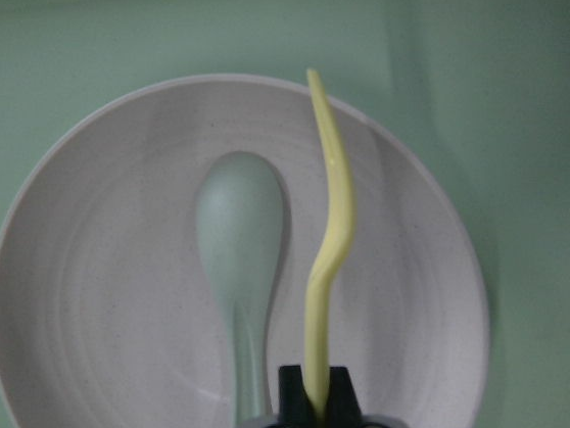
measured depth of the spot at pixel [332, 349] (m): 0.200
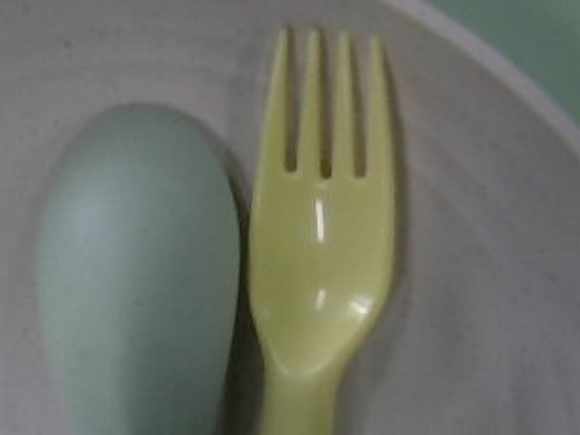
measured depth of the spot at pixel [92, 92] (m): 0.155
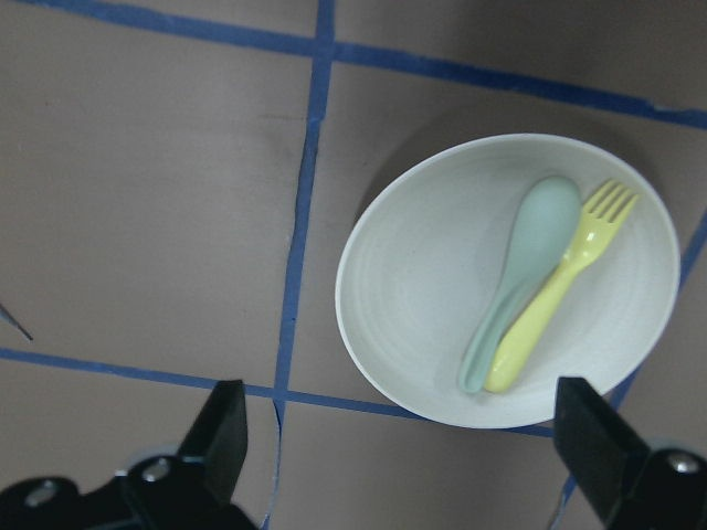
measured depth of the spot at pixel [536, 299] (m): 0.323
